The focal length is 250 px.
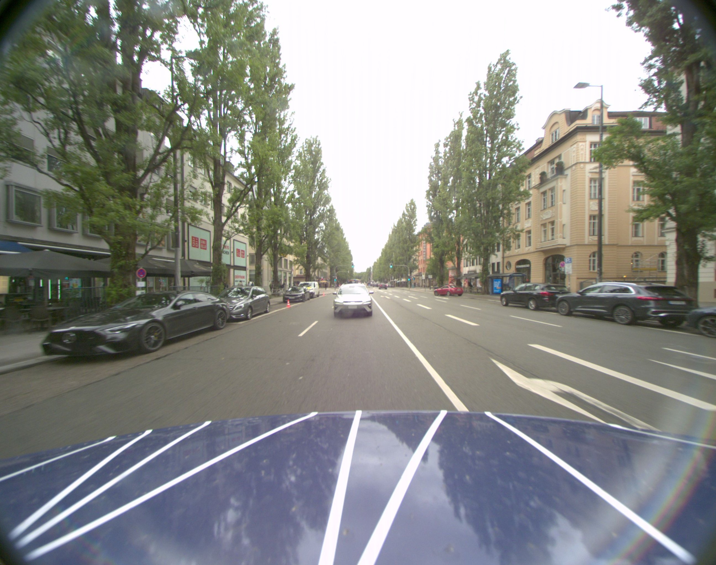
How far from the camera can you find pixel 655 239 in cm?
2789

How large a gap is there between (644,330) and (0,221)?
27.8 m

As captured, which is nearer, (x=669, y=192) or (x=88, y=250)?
(x=669, y=192)

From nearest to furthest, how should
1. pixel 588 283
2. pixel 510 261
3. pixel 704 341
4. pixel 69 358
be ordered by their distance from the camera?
pixel 69 358 < pixel 704 341 < pixel 588 283 < pixel 510 261

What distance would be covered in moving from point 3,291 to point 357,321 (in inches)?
677

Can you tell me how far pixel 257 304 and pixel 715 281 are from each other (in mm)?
28786

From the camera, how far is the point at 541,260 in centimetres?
3257

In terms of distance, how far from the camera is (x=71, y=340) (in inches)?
198

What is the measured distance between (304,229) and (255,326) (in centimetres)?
3768

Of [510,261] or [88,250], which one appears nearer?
[88,250]

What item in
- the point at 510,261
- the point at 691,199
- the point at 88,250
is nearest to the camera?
the point at 691,199

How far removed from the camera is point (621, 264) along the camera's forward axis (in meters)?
27.9

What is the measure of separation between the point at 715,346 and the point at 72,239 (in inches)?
1117

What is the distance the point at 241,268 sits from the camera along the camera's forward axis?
36.8 m

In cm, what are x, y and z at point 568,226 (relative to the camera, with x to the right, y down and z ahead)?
(2357, -661, 2829)

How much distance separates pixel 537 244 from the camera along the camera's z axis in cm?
3348

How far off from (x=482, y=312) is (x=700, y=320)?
6.89m

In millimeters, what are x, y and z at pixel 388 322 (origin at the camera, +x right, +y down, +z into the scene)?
(1133, 1487, 9920)

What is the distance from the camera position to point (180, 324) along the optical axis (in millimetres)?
6942

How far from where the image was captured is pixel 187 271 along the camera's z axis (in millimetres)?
16286

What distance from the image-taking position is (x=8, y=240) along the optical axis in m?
11.4

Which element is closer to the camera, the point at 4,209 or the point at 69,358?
the point at 69,358

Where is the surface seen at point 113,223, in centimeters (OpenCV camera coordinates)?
(-773, -196, 789)
